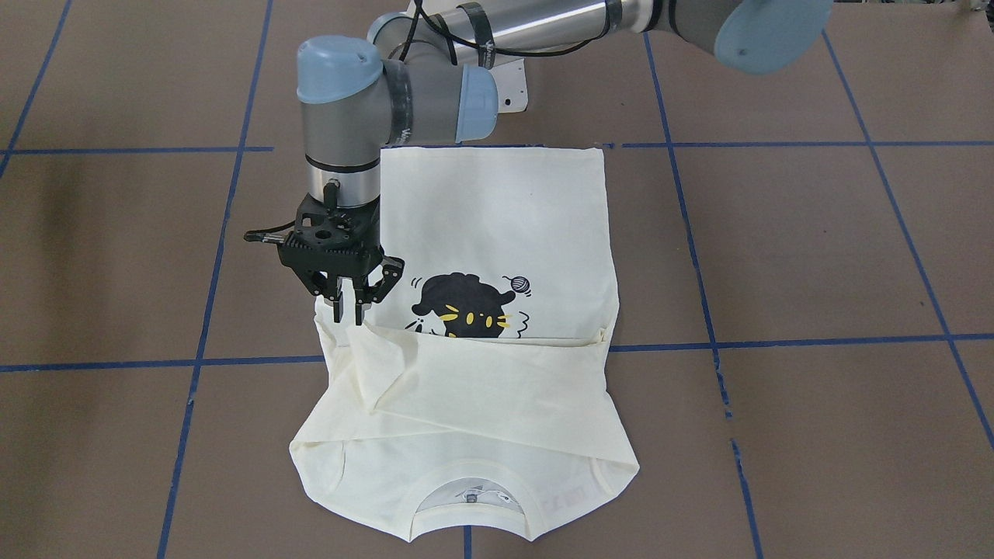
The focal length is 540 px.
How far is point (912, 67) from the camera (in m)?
1.136
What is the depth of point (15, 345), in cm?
80.9
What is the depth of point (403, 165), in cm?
97.2
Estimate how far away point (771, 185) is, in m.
0.996
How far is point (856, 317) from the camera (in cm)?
88.6
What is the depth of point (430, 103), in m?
0.524
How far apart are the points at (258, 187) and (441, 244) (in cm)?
34.1
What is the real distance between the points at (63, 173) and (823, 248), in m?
1.333
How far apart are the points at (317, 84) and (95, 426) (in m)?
0.632
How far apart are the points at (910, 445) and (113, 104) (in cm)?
147.9
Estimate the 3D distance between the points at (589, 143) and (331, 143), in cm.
61.7
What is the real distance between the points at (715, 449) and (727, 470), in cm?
3.2
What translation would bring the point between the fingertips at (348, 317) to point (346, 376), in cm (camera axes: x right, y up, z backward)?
-2.8, -9.1, -9.2
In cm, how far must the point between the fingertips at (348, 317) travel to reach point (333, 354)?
14.6
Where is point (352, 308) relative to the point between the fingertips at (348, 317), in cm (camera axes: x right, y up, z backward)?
-3.7, 0.5, -15.8
